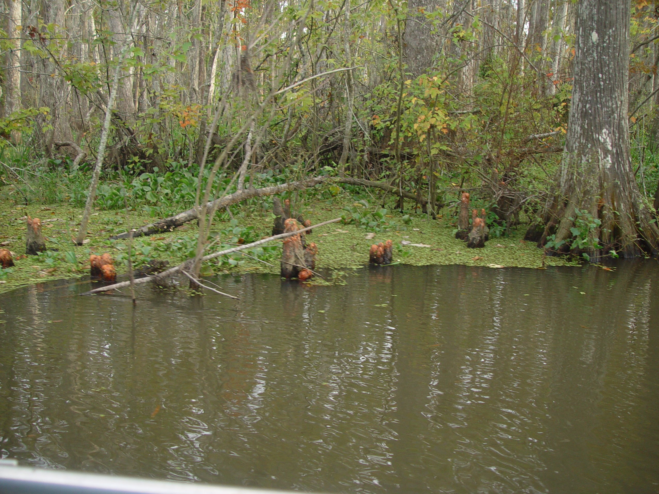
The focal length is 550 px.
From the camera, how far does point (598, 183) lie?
20.2 feet

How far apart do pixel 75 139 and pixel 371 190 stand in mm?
8091

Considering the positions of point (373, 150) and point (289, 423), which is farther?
point (373, 150)

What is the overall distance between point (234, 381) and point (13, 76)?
13170 millimetres

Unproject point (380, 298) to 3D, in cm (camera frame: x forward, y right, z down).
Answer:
(456, 42, 43)

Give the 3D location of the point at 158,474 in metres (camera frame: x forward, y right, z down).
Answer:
(2.09, -0.65, 0.86)

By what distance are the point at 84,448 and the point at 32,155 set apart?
10.1m

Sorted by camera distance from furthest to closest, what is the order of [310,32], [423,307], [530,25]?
[530,25] → [310,32] → [423,307]

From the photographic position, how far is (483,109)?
24.4 ft

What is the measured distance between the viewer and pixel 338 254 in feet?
20.2

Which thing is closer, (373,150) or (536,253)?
(536,253)

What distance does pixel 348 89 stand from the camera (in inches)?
328

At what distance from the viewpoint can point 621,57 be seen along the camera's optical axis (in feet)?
20.4

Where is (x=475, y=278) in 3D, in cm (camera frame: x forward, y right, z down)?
(538, 142, 30)

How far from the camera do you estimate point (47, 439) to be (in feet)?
7.55

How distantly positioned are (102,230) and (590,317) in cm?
537

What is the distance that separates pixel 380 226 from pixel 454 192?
1374 millimetres

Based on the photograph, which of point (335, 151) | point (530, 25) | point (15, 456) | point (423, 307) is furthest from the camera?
point (530, 25)

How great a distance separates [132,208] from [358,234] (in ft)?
10.5

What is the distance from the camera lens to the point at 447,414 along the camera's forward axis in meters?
2.60

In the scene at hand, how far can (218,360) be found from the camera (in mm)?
3168

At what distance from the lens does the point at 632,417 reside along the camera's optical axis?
260cm

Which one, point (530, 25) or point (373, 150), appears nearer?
point (373, 150)
